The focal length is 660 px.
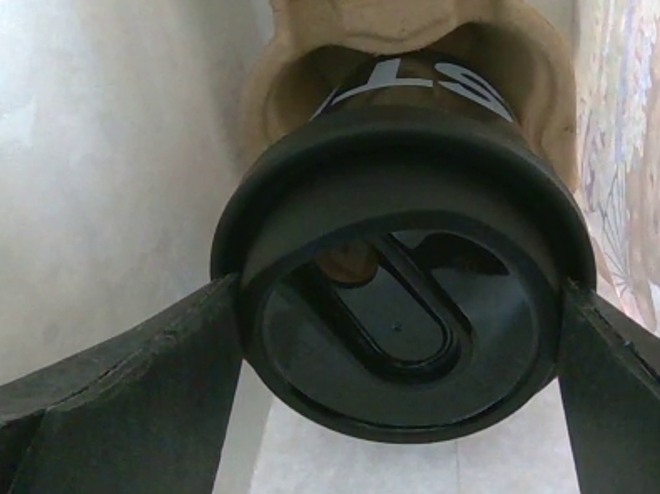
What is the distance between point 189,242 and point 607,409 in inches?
6.07

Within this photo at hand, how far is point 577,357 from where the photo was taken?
0.399 feet

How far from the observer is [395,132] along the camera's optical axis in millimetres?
129

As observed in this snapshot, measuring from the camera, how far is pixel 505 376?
5.73 inches

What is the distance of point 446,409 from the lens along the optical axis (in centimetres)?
15.4

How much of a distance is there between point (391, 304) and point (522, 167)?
0.041 m

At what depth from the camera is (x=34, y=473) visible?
76 mm

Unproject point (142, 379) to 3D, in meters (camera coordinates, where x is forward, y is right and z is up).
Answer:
(0.101, -0.027, -0.019)

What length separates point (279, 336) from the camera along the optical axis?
14.7cm

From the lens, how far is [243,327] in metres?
0.144

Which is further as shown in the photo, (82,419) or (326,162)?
(326,162)

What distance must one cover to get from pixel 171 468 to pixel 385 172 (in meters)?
0.064

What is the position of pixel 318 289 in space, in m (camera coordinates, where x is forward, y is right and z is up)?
(0.143, -0.002, -0.009)

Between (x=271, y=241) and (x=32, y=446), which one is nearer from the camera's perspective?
(x=32, y=446)

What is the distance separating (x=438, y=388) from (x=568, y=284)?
0.039 metres

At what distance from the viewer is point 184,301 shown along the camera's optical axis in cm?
13.3

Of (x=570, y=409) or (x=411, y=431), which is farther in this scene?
(x=411, y=431)

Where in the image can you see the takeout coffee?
(405, 301)
